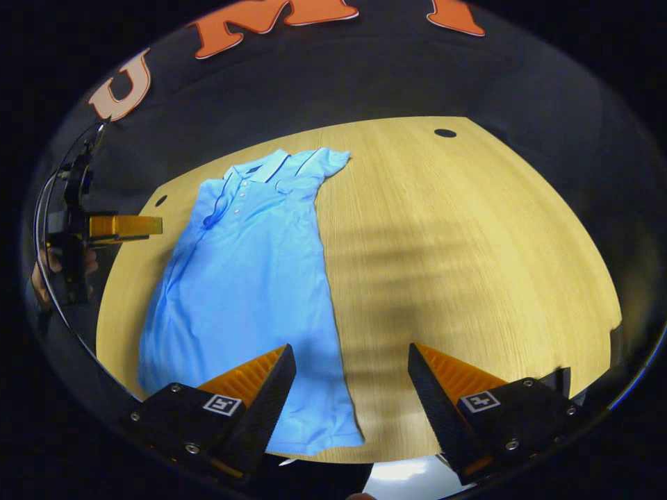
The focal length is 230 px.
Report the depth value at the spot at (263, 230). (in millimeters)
Roughly 314 mm.

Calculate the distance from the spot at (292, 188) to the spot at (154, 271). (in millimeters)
Close to 327 mm.

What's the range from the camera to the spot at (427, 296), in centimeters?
Roughly 20.3 cm from the viewpoint.

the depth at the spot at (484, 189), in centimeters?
It's about 27.4 cm away.

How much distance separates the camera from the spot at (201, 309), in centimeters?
Estimated at 25.3 cm.

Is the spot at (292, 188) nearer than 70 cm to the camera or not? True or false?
true

